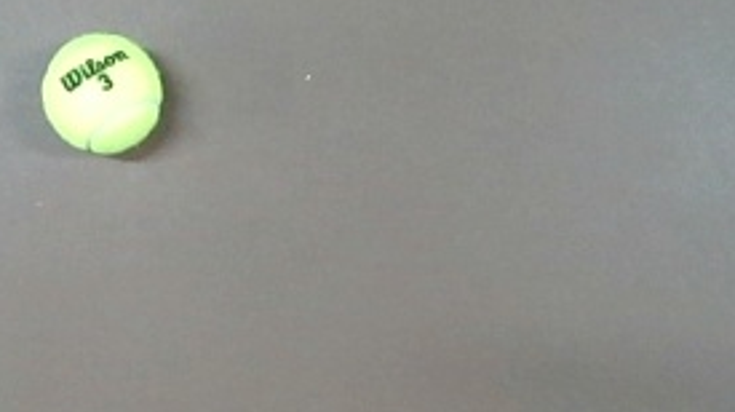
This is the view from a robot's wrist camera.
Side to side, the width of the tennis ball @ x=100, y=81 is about 6.8 cm.
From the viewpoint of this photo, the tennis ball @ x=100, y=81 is 58.1 cm away.
